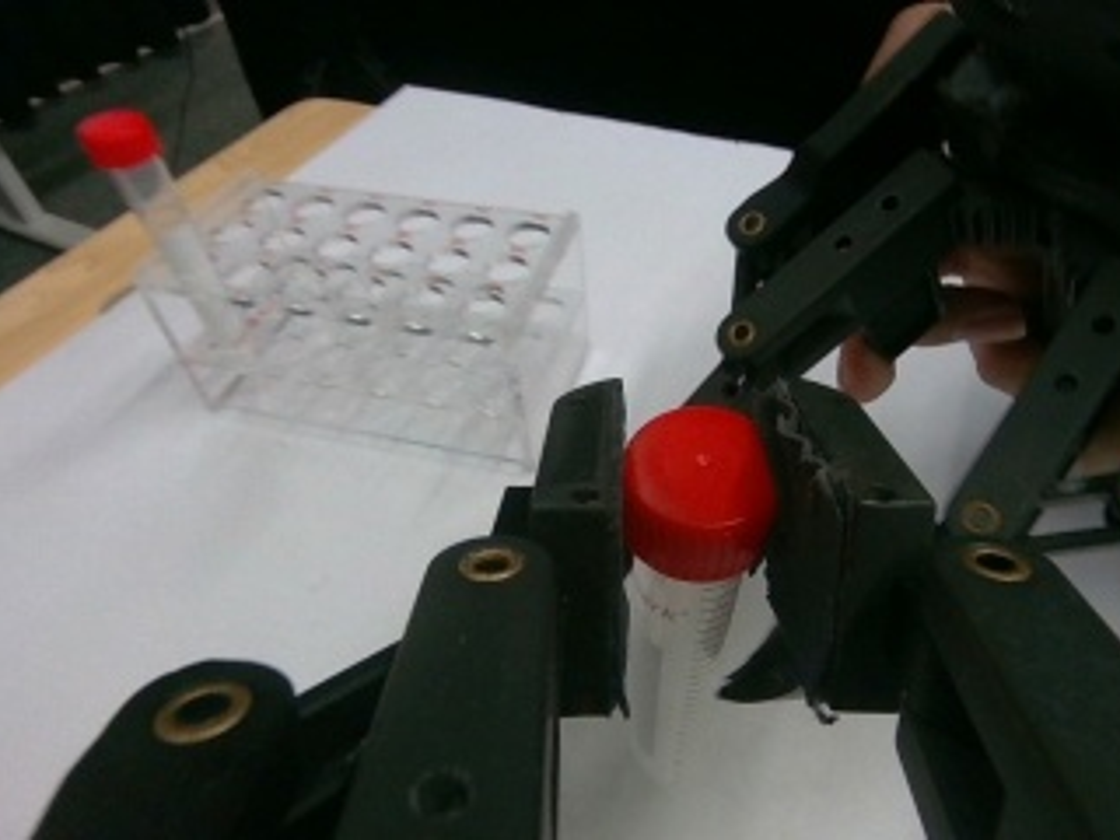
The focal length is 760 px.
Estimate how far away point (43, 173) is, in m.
1.709
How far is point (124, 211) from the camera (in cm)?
158.1
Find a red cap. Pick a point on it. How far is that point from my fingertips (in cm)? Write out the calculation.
Where the fingertips would meet: at (691, 471), depth ≈ 11.4 cm
Red cap: at (701, 488), depth ≈ 8.1 cm
Forward = object depth - fingertip depth = 8.1 - 11.4 = -3.3 cm
Right of the fingertips ≈ -0.2 cm
Down from the fingertips ≈ 0.0 cm
Total distance = √(forward² + right² + down²) = √((-3.3)² + (-0.2)² + 0.0²) = 3.3 cm
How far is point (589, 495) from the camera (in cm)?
7.6
